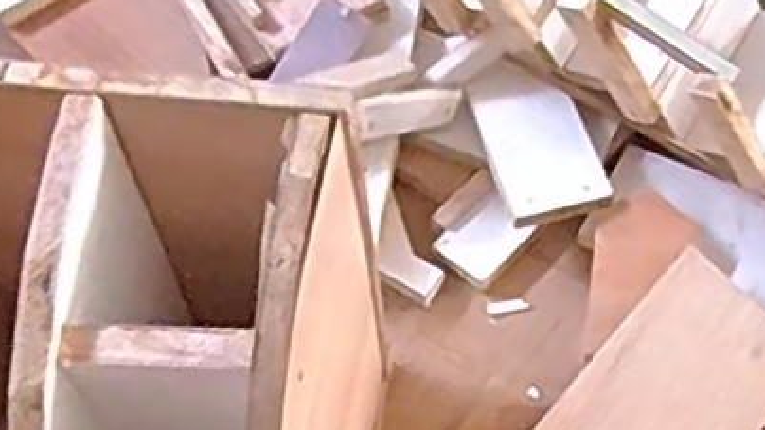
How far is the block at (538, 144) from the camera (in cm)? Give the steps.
Edges: (501, 63), (566, 214)
Physical span ≈ 13.9 cm
Span in pixels = √((566 − 501)² + (214 − 63)²) = 164 px
Focal length ≈ 1100 px
Depth = focal length × physical span / span in pixels = 1100 × 13.9 / 164 = 93.2 cm
